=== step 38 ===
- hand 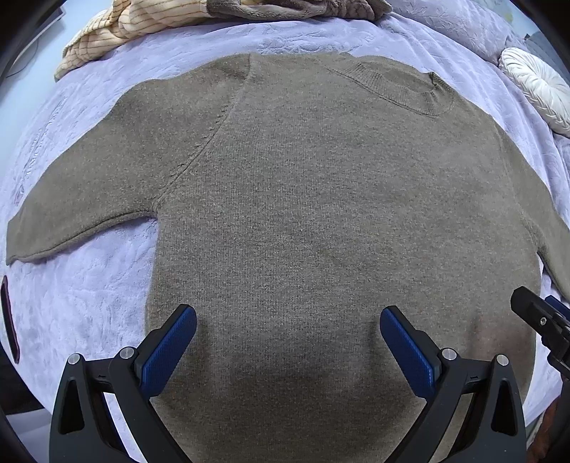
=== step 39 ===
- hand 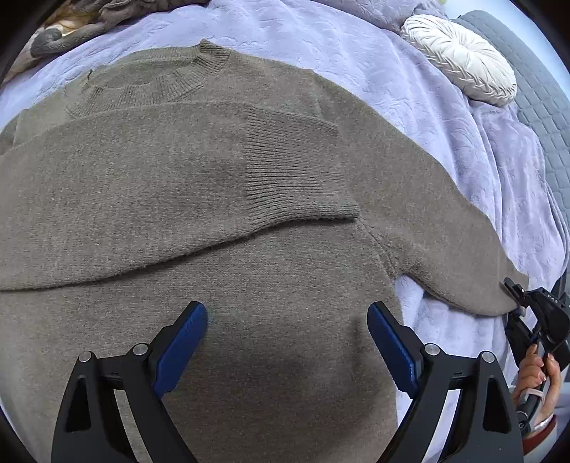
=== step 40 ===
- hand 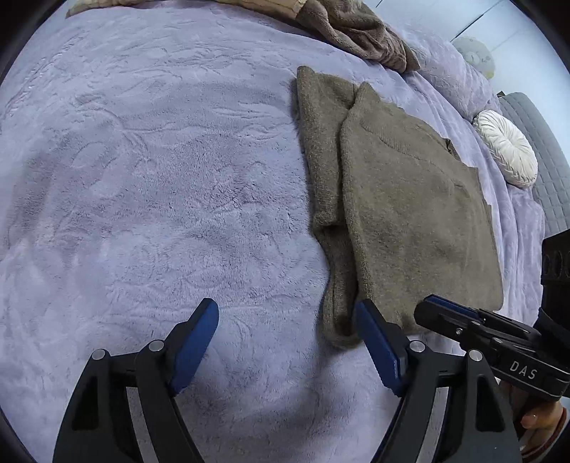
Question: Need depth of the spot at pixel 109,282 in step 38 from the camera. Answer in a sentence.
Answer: The spot at pixel 109,282 in step 38 appears at a camera distance of 5.5 inches.

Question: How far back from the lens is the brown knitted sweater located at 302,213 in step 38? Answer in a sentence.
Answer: Looking through the camera, the brown knitted sweater located at 302,213 in step 38 is about 4.6 inches away.

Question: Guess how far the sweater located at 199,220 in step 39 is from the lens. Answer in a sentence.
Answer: The distance from the camera to the sweater located at 199,220 in step 39 is 4.8 inches.

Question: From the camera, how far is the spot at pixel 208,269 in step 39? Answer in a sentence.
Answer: The spot at pixel 208,269 in step 39 appears at a camera distance of 4.7 inches.

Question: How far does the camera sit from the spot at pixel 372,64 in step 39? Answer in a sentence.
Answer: The image puts the spot at pixel 372,64 in step 39 at a depth of 8.7 inches.

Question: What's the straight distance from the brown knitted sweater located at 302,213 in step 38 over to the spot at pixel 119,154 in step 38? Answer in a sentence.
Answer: The real-world distance between the brown knitted sweater located at 302,213 in step 38 and the spot at pixel 119,154 in step 38 is approximately 6.4 inches.

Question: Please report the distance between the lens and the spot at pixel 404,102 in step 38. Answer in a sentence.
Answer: The distance between the lens and the spot at pixel 404,102 in step 38 is 5.8 inches.

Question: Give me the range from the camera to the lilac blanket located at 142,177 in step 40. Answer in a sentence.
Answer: The lilac blanket located at 142,177 in step 40 is at a depth of 4.5 inches.

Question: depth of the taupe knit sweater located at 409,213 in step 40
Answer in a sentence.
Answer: The taupe knit sweater located at 409,213 in step 40 has a depth from the camera of 7.3 inches.

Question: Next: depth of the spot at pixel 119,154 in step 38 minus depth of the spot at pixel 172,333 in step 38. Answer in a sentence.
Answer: Along the optical axis, the spot at pixel 119,154 in step 38 is offset behind the spot at pixel 172,333 in step 38 by 2.2 inches.

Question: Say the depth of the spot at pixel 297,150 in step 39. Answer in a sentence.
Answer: From where the picture was taken, the spot at pixel 297,150 in step 39 is about 6.1 inches away.

